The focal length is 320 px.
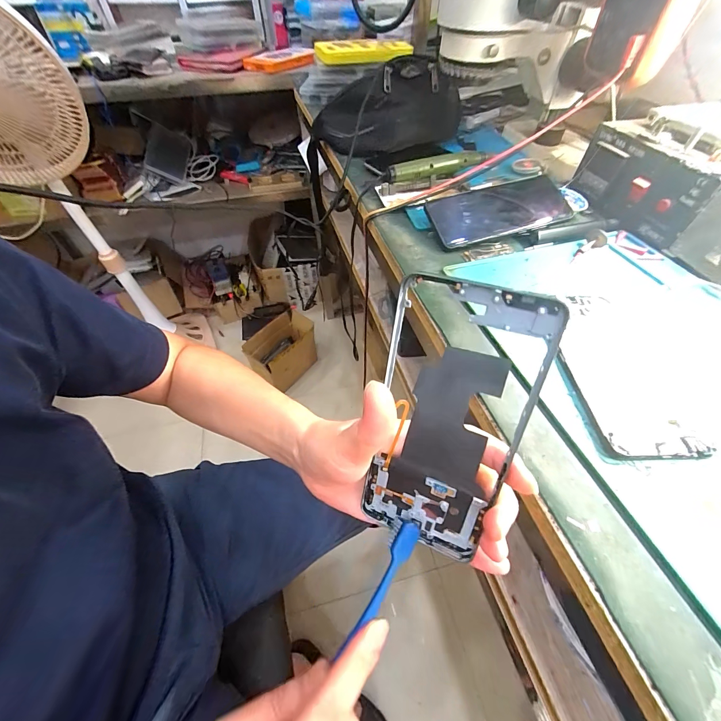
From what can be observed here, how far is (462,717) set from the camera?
2.132 ft

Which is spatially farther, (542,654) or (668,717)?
(542,654)

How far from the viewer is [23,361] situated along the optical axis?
19.7 centimetres

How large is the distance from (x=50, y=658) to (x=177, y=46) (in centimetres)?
120.2

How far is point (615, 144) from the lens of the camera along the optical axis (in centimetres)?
38.6

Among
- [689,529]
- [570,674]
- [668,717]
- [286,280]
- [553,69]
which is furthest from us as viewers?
[286,280]

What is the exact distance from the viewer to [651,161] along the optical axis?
35.1 centimetres

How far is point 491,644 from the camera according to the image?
0.72 metres

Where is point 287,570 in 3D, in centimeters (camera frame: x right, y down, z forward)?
(-10.4, 30.1, 46.1)

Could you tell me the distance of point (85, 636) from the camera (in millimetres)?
238

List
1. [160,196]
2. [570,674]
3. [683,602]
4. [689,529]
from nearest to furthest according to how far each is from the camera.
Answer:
1. [683,602]
2. [689,529]
3. [570,674]
4. [160,196]

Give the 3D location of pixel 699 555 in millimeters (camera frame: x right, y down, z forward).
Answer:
(199, 114, 189)

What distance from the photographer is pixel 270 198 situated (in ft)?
3.23

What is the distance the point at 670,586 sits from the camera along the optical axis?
0.589ft

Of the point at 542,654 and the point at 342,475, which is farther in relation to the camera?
the point at 542,654

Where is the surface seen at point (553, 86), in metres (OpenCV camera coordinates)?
(0.271, -0.385, 0.453)

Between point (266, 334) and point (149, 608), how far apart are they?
938 mm

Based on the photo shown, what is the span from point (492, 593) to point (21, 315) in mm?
433

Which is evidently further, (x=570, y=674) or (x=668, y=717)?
(x=570, y=674)

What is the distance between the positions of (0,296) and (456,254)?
0.38 m

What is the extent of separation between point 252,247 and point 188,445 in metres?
0.91

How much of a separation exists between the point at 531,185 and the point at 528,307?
14.08 inches

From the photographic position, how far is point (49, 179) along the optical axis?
27.87 inches
